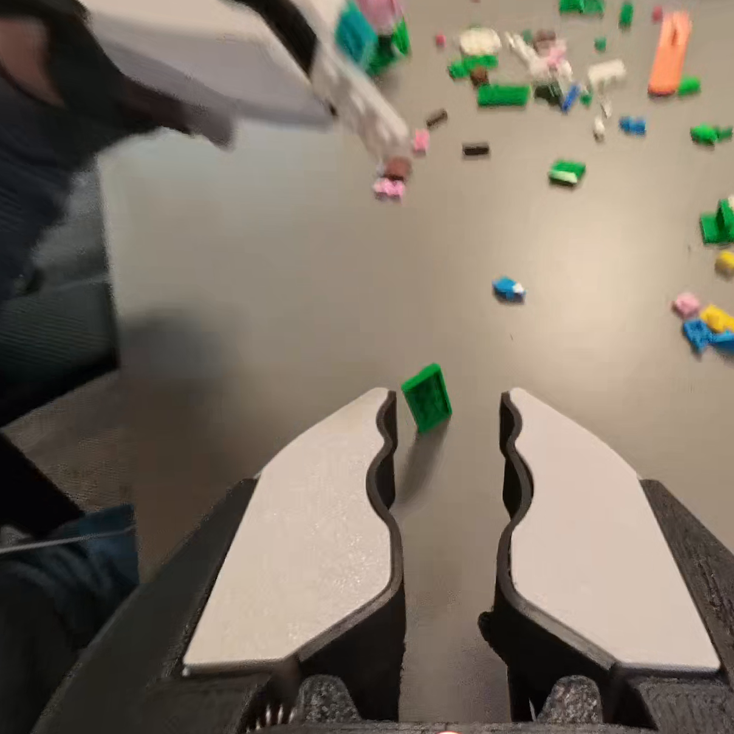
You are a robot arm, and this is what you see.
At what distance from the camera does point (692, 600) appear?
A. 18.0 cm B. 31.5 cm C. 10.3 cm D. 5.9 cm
D. 5.9 cm
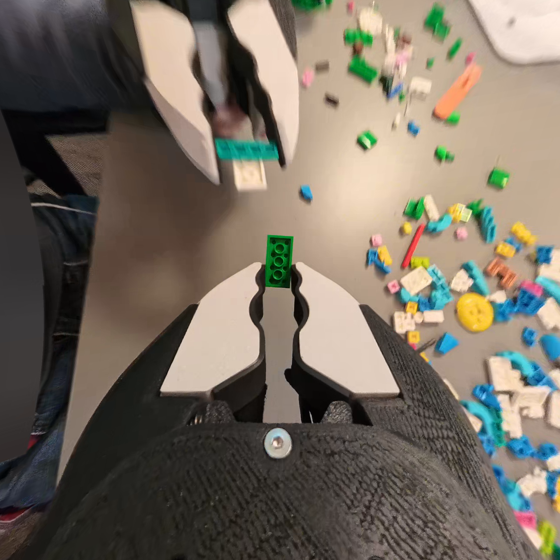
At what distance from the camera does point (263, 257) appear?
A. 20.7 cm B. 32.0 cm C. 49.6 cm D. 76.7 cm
A. 20.7 cm
